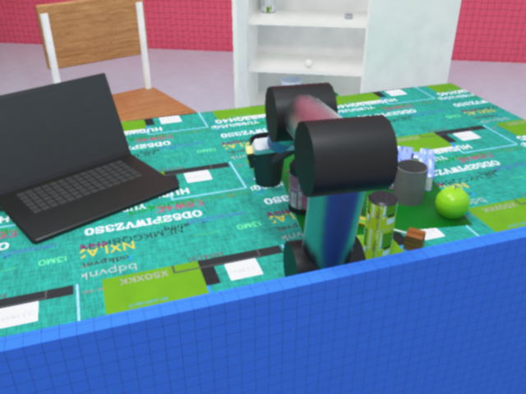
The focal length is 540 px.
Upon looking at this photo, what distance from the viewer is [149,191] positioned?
1.233 metres

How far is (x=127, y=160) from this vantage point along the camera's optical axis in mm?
1373

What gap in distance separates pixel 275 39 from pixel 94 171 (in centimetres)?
130.6

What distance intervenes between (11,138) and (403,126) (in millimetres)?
1058

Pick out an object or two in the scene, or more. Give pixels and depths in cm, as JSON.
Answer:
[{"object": "laptop", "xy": [69, 159], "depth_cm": 131.4}, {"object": "can", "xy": [379, 224], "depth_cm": 96.8}]

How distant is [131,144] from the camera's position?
149.0cm

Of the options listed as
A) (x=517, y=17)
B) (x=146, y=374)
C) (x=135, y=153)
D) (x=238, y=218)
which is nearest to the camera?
(x=146, y=374)

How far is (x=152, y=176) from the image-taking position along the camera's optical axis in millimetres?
1300

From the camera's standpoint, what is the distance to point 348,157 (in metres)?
0.597

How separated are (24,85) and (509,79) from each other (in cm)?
349.4

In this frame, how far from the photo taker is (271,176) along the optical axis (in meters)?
1.257

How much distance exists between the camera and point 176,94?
143.83 inches

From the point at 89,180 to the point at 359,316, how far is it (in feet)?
2.777

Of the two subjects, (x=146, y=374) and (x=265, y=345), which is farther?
(x=265, y=345)

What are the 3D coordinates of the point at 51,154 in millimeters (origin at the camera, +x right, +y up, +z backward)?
(-505, 101, -1288)

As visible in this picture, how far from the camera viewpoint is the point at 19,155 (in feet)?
4.082

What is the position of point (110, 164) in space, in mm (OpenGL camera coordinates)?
(-382, 81, -1351)

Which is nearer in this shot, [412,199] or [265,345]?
[265,345]
